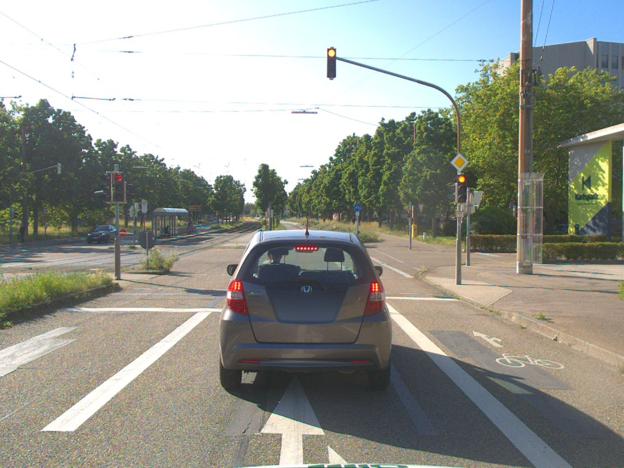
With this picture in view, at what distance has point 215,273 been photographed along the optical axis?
22167 millimetres

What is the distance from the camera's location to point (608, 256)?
31877mm

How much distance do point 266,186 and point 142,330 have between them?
4689 centimetres

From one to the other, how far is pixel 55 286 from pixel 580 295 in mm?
11800

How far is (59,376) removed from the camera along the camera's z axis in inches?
263

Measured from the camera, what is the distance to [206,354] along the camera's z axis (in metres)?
7.86

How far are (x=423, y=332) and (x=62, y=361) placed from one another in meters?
5.22

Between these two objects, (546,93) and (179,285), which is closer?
(179,285)

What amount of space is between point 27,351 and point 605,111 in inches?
2181

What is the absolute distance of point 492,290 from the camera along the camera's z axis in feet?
54.5

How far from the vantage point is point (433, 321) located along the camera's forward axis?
440 inches

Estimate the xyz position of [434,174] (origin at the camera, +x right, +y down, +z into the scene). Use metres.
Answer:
(10.09, -4.68, 51.79)

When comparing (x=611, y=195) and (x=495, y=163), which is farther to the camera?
(x=495, y=163)

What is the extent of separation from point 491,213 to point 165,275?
35202mm

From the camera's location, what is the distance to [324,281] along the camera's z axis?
23.6ft

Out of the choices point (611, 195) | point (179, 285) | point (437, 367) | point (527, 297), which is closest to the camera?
point (437, 367)

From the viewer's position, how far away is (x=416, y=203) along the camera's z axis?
178 feet

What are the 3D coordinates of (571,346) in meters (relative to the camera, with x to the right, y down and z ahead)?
(3.68, 1.52, 8.87)

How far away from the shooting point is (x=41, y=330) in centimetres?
978

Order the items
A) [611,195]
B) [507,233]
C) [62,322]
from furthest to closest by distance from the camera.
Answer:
[507,233]
[611,195]
[62,322]

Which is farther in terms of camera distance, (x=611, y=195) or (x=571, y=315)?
(x=611, y=195)

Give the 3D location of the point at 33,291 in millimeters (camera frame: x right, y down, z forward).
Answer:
(-5148, 1009, 11764)

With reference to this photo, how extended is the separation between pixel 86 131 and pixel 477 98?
49.1 meters
